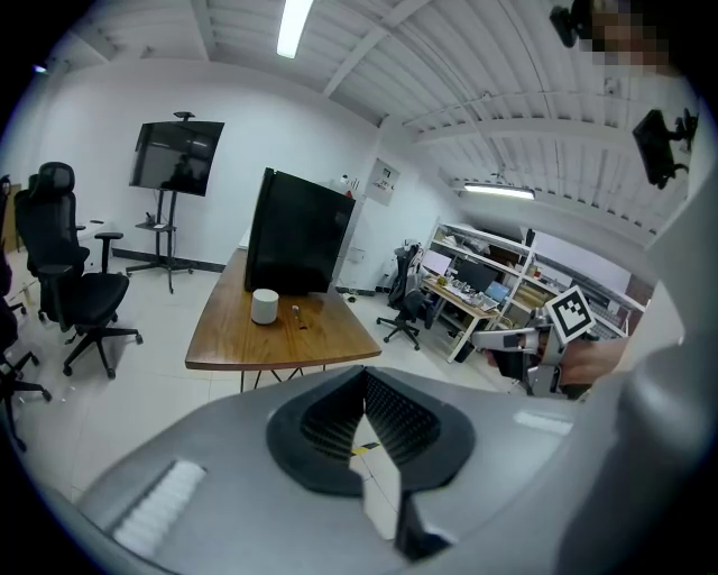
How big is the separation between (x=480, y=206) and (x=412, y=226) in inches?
77.26

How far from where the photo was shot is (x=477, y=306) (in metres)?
1.85

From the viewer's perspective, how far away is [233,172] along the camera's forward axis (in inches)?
59.49

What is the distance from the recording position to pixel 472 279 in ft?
7.71

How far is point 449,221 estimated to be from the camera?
3.56 metres

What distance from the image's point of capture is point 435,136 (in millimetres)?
1861

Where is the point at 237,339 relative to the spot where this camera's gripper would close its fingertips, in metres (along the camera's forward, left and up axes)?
(0.290, 0.355, -0.099)

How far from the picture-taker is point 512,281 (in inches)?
129.40

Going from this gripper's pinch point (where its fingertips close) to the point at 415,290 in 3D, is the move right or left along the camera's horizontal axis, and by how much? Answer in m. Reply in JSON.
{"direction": "right", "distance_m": 0.570}

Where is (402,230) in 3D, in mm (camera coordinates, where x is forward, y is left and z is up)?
(2902, -726, 975)

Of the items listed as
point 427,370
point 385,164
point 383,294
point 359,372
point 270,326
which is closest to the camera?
point 359,372

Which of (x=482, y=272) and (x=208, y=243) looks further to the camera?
(x=482, y=272)

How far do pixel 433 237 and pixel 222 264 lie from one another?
12.438 ft

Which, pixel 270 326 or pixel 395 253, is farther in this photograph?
pixel 395 253

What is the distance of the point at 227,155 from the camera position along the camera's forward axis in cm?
138.2

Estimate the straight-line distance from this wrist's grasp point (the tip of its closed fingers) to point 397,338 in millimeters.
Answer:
2128

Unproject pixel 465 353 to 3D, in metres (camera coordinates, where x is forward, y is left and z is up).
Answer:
(1.963, -1.375, -0.904)

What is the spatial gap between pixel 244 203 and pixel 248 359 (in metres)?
2.16

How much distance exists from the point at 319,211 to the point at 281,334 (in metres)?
0.48

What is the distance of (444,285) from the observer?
2467mm

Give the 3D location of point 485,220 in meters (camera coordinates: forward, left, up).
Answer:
(3.609, -3.151, 1.651)

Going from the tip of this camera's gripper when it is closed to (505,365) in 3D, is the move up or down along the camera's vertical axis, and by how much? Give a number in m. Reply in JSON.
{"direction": "down", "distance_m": 0.085}

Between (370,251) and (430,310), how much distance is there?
143.1cm

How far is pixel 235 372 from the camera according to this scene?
932mm

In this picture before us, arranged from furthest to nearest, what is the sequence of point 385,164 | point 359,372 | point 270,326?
point 385,164 > point 270,326 > point 359,372

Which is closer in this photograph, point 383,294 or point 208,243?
point 208,243

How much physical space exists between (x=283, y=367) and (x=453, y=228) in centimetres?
389.2
